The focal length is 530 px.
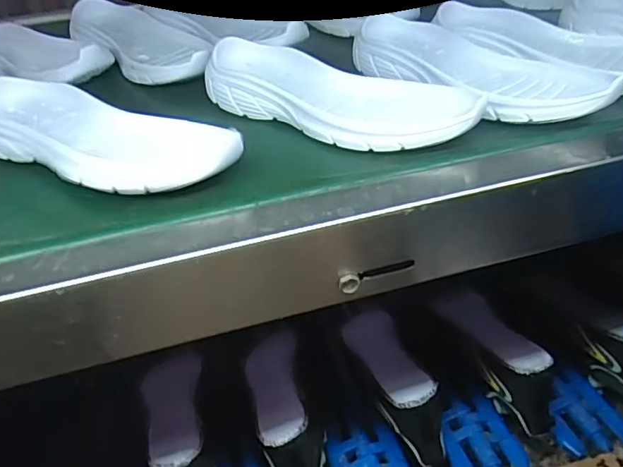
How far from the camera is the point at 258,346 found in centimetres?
75.2

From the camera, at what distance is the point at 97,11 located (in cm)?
69.4

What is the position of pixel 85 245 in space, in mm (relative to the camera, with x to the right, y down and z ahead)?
(-158, 8, 371)

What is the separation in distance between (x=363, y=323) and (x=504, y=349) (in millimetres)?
197

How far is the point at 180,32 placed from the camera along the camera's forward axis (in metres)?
0.669

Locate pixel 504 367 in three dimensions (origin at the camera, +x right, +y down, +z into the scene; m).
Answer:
(0.238, 0.166, 0.653)

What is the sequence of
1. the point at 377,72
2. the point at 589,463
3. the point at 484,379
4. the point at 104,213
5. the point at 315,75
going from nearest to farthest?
the point at 104,213 < the point at 315,75 < the point at 377,72 < the point at 589,463 < the point at 484,379

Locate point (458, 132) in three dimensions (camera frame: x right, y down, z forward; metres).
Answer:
(0.114, -0.078, 0.408)

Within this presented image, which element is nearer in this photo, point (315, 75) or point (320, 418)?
point (315, 75)

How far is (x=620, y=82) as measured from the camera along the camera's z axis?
1.360 feet

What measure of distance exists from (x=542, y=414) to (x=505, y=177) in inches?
15.20

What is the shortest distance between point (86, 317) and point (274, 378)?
0.359 m

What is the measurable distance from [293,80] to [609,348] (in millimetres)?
537

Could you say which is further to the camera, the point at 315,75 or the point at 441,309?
the point at 441,309

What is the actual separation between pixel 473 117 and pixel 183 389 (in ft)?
1.549

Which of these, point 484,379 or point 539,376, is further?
point 484,379

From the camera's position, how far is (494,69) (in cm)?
52.6

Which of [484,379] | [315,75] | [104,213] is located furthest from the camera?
[484,379]

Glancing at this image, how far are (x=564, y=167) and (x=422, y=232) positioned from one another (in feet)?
1.249

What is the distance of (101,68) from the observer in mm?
591

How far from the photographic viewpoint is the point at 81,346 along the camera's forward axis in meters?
0.368

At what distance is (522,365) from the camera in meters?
0.643

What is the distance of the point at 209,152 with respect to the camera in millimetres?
407
